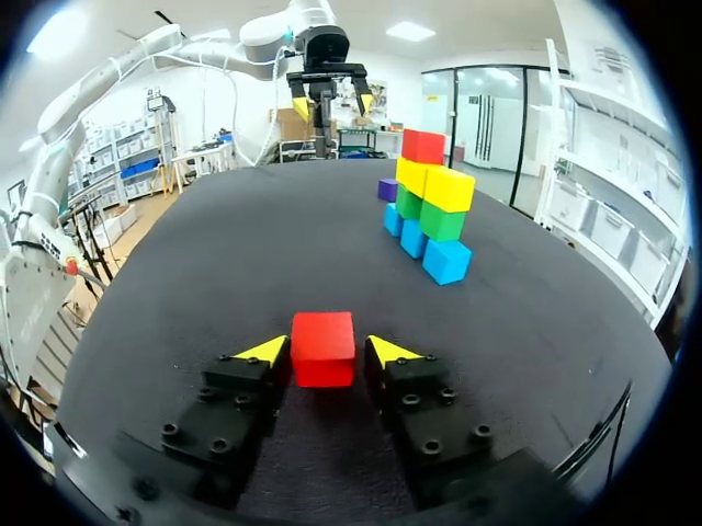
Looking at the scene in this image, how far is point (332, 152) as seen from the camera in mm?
3662

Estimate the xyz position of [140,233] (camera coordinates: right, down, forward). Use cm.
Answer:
(-215.3, -23.1, 189.0)

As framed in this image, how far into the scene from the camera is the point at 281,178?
481 mm

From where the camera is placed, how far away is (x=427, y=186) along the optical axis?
0.593ft

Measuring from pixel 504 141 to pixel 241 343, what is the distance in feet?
13.94

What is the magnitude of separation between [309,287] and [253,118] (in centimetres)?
437.0

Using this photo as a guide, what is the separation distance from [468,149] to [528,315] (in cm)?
456.4

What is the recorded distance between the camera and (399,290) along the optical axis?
17.9cm

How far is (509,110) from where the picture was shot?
7.653ft

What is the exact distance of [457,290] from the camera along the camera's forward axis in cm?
17.5

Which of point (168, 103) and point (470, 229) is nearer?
point (470, 229)

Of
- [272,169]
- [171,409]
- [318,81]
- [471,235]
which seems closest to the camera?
[171,409]

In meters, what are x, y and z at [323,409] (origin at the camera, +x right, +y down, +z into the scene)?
(-0.006, 0.078, 0.099)

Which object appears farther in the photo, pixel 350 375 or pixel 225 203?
pixel 225 203

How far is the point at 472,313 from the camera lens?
0.500 feet

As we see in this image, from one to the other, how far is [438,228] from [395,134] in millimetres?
4944

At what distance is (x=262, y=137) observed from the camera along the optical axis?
12.095ft

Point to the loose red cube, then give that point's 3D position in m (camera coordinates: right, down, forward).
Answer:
[323, 349], at (-0.006, 0.041, 0.096)
